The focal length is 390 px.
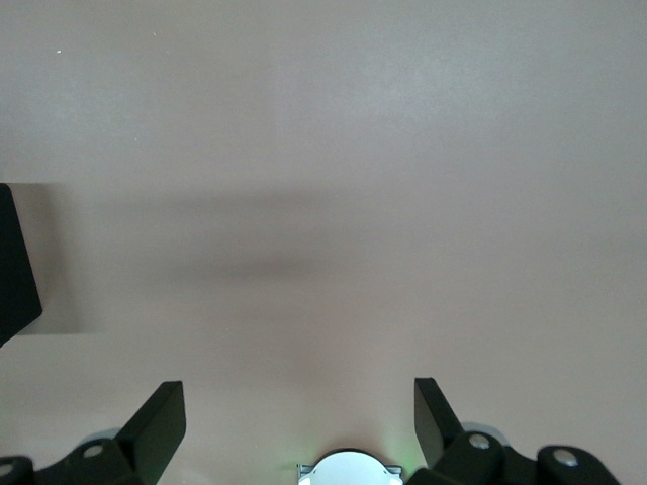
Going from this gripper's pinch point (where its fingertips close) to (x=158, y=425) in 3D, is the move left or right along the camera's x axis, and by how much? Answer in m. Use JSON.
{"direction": "left", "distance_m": 0.043}

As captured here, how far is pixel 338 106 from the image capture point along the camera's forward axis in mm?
540

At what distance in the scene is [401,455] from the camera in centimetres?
69.7

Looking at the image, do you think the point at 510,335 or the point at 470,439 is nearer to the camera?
the point at 470,439

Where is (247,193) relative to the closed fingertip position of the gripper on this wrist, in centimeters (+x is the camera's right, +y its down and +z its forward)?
(-10.6, -13.5, 41.6)

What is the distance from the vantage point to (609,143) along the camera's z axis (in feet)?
1.755

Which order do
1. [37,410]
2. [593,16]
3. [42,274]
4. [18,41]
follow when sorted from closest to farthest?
[593,16], [18,41], [42,274], [37,410]

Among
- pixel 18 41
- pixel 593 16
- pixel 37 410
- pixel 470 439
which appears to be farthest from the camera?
pixel 37 410

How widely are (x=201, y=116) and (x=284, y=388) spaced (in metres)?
0.457

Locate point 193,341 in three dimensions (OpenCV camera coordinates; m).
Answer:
(-0.222, 0.163, 0.654)

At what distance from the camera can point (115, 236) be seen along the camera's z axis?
0.610 meters

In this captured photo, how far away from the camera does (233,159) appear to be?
1.861 ft

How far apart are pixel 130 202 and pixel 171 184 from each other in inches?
2.85

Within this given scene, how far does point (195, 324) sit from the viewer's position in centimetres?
64.6

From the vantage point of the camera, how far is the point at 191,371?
0.671m

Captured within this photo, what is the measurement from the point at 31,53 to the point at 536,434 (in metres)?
0.985

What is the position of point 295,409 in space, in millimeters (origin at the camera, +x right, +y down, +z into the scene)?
(-53, 290, 681)

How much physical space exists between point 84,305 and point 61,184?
20.2 centimetres

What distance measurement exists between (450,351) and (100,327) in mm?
585

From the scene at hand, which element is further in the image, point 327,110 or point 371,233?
point 371,233

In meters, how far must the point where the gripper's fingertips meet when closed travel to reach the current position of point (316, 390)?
0.540

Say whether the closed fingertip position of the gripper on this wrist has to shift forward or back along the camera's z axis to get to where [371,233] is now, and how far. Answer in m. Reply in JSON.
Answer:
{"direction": "forward", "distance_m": 0.424}

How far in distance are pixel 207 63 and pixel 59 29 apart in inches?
8.17

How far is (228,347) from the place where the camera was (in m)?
0.653

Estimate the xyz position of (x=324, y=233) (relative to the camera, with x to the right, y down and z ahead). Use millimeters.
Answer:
(-3, -15, 591)

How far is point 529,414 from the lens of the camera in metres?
0.659

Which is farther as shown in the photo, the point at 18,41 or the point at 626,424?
the point at 626,424
